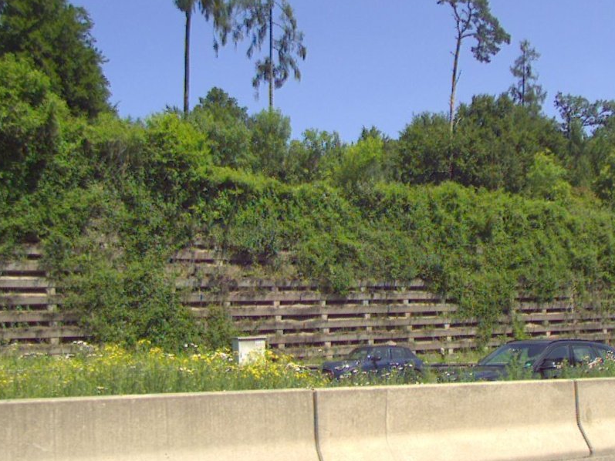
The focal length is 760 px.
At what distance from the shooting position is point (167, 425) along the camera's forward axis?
6.00 m

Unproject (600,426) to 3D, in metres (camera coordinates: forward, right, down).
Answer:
(8.64, 3.38, 2.18)

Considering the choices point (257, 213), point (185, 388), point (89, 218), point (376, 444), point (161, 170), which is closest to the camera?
point (185, 388)

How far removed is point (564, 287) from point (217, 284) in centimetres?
2157

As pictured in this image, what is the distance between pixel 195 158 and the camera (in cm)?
3245

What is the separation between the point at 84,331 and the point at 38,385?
23.1m

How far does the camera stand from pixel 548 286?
1659 inches

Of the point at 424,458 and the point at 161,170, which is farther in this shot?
the point at 161,170

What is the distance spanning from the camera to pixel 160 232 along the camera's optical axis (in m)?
31.0

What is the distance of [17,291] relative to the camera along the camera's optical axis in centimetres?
2729

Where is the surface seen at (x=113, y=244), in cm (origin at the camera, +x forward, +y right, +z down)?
(3004, -769, 58)

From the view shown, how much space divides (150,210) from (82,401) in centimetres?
2601

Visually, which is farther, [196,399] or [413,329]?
[413,329]

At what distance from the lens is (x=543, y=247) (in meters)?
42.4

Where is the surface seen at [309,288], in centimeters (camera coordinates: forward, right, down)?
(3399, 4, 252)

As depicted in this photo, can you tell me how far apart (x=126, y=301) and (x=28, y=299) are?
3656mm

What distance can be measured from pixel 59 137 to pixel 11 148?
6.34 feet

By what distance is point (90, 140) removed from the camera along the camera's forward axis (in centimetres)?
3060

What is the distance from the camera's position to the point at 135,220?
100ft

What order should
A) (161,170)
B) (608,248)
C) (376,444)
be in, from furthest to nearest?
(608,248) → (161,170) → (376,444)

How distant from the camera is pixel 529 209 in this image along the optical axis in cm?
4277

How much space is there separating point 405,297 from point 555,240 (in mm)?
11592

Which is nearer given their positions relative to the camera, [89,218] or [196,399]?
[196,399]
